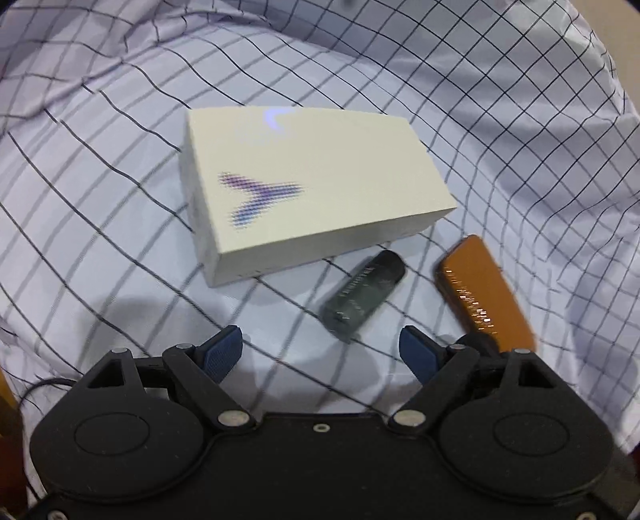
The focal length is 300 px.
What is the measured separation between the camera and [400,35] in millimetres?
273

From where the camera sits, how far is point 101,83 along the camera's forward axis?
16.6cm

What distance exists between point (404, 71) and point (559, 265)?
0.35 meters

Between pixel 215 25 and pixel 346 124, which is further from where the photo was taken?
pixel 215 25

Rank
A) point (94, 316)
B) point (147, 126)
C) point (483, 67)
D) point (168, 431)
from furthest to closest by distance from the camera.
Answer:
point (483, 67) > point (147, 126) > point (94, 316) > point (168, 431)

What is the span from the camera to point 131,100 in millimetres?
177

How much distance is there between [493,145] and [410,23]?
18.8 cm

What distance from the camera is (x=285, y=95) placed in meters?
0.25

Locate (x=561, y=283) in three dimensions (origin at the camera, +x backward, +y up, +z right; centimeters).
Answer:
(-33.4, -3.2, 34.9)

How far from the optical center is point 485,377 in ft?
0.28

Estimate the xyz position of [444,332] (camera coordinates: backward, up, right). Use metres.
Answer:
(-0.226, -0.058, 0.099)

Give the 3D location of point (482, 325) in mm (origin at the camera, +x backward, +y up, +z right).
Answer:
(-225, -54, 135)

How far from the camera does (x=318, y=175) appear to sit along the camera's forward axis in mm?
159

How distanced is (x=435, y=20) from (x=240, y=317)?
369mm

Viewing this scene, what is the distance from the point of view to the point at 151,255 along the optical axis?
0.509ft

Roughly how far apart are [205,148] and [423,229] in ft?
0.59

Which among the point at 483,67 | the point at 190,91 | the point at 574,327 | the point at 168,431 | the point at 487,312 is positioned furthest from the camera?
the point at 574,327

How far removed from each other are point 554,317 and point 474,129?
0.26 m

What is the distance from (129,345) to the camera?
13.6 centimetres

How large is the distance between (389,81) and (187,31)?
0.25 metres

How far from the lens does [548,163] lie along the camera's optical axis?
293 mm

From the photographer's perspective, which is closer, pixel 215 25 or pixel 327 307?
pixel 327 307

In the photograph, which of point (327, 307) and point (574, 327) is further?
point (574, 327)
